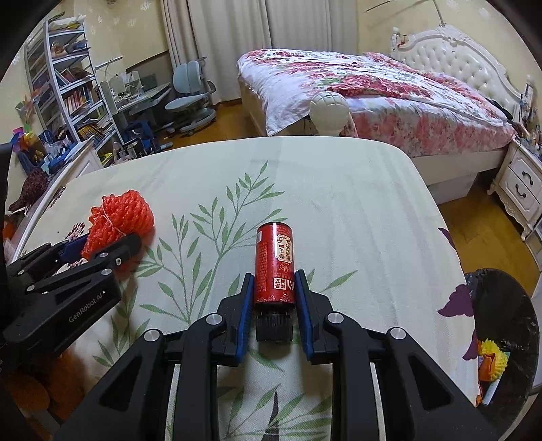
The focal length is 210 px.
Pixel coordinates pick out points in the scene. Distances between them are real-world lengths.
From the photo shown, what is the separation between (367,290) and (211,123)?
7.822ft

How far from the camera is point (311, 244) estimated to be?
147mm

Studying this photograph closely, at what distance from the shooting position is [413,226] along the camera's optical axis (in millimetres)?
149

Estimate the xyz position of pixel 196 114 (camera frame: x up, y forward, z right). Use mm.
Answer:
(1336, 2065, -906)

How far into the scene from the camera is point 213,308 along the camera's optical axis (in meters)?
0.122

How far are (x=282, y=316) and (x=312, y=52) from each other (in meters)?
2.203

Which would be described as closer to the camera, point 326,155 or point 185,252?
point 185,252

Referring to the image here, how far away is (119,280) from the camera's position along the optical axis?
0.456 ft

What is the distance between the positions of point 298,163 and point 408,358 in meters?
0.201

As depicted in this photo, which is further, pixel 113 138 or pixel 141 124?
pixel 141 124

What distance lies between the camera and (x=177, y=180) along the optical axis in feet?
0.725

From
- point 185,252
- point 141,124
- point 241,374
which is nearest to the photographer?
point 241,374

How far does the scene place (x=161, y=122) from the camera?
2182mm

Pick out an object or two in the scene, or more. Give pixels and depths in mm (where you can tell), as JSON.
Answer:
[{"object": "black bin", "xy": [508, 322]}, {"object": "red bottle", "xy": [275, 265], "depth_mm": 108}]

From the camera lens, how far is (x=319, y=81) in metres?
0.453

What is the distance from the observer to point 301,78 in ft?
1.608

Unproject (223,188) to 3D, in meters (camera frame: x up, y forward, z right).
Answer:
(0.039, 0.199, -0.049)

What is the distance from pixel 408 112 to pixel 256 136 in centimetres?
141.1
